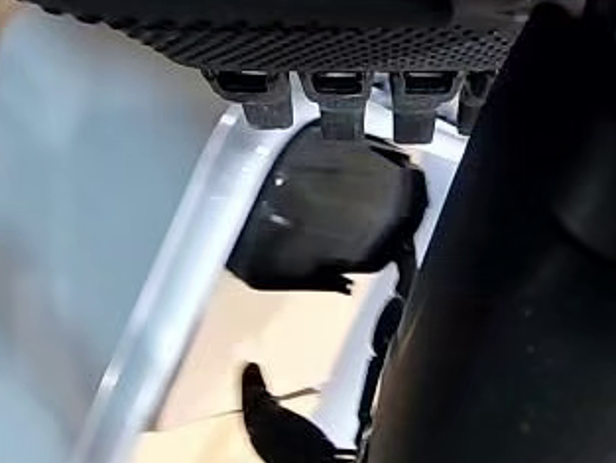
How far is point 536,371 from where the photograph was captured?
69 mm

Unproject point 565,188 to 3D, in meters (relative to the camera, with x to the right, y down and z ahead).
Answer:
(0.027, -0.004, 0.059)

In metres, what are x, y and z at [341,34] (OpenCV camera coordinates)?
(0.004, -0.025, 0.075)

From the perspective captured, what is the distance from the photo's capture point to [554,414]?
0.070 m

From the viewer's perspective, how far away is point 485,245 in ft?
0.220

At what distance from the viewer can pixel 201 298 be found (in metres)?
0.367

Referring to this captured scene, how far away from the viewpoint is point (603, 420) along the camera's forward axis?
6.8 centimetres

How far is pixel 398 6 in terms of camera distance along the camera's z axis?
59mm

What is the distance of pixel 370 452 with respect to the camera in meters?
0.097

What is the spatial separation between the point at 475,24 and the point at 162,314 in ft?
1.142

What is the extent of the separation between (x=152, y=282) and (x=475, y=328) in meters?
0.349

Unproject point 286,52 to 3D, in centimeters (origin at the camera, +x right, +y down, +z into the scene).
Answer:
(-0.3, -2.7, 8.8)

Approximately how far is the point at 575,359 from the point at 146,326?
0.360m

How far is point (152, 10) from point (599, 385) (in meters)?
0.066

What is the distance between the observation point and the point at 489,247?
0.067 meters

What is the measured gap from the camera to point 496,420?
74mm
